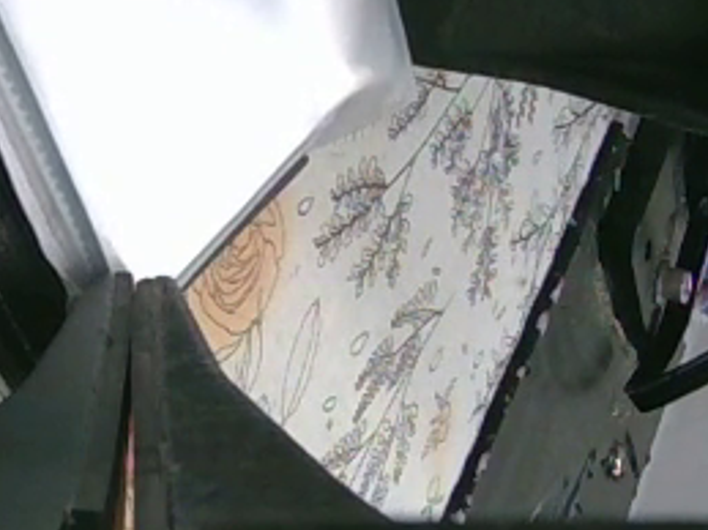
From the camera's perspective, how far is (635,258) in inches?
13.26

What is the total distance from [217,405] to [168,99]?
0.06 meters

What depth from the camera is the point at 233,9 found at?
15.1cm

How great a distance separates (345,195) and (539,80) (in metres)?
0.04

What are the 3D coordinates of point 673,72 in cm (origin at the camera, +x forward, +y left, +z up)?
(18.5, -4.7, 2.9)

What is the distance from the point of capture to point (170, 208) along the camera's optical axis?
0.498 feet

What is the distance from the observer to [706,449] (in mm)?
502

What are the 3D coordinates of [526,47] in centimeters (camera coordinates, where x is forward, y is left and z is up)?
(17.8, -2.5, 3.2)

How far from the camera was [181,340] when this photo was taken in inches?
4.62

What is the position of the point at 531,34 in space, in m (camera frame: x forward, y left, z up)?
(0.176, -0.025, 0.034)

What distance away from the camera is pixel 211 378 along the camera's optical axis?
10.7 centimetres

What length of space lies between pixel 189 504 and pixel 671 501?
404 mm

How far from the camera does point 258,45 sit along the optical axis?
0.16 meters

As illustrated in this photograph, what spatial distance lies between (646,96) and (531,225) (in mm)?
110

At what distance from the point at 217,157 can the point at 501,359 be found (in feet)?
0.48

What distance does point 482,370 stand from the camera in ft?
0.92

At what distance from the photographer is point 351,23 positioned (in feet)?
0.55
